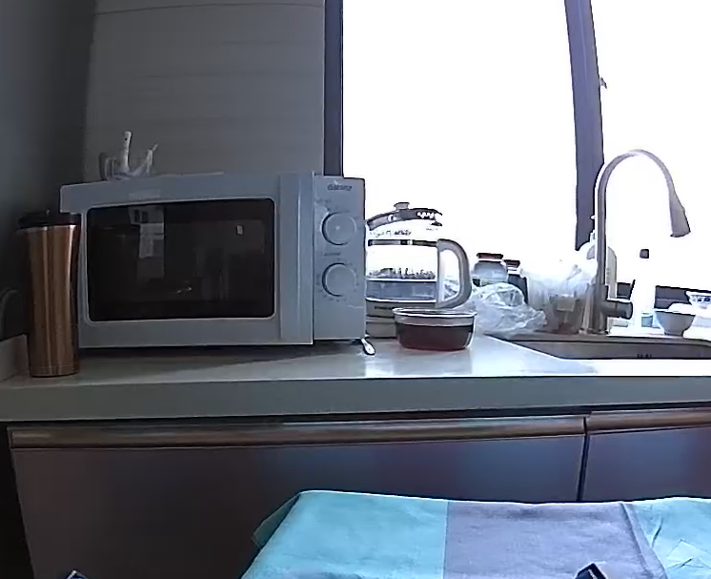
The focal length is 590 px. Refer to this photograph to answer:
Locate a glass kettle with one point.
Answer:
(416, 259)

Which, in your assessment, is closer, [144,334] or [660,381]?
[660,381]

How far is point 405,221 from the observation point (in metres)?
1.110

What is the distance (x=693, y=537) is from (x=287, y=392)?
440 millimetres

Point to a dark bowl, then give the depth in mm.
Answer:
(435, 326), 910 mm

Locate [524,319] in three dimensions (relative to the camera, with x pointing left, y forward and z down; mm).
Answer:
(-337, 1146, 51)

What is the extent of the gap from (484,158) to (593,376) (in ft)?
2.718

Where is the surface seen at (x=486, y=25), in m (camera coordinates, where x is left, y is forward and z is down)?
(-0.337, 1.403, -0.700)

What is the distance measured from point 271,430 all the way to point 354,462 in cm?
10.2

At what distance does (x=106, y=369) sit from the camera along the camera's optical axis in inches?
27.24

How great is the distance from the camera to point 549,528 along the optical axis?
1.415 ft

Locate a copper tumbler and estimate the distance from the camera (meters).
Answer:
[50, 293], 0.642 meters

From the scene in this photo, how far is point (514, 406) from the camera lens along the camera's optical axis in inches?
26.96

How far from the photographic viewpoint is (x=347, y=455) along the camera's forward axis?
64.8cm

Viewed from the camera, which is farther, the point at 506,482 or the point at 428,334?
the point at 428,334

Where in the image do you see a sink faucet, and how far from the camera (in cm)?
(602, 241), 124.0 cm

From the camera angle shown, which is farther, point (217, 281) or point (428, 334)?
point (428, 334)

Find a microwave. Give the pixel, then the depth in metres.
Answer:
(215,259), 0.807 metres

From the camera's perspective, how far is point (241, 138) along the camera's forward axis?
1.174 m

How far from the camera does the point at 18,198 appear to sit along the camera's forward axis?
75.2 cm

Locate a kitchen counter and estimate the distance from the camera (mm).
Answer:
(425, 379), 666 mm

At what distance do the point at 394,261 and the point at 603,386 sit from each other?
513mm

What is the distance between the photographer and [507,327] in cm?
113.4
